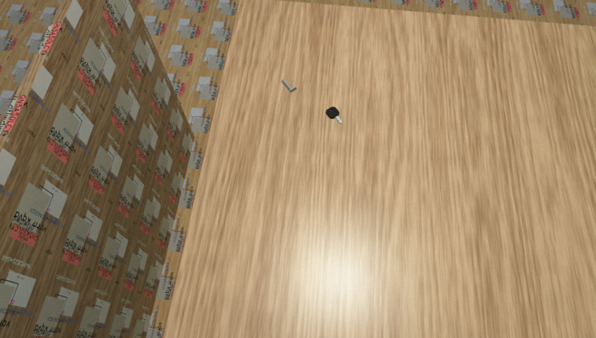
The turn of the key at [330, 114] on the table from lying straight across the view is 56 deg.
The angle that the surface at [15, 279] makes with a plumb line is 0 deg.
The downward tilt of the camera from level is 64 deg.
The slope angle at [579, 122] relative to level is 0 deg.
